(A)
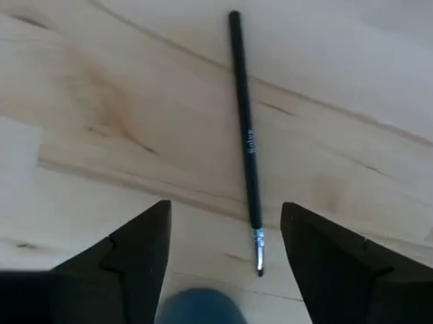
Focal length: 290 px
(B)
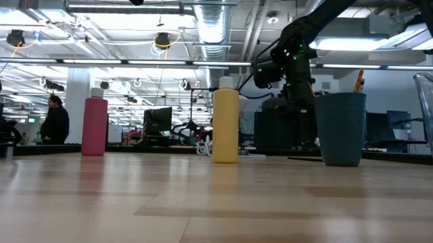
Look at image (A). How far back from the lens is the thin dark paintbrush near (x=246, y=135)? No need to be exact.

5in.

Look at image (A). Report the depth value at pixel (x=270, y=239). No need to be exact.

7in.

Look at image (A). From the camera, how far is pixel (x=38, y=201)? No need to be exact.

6in.

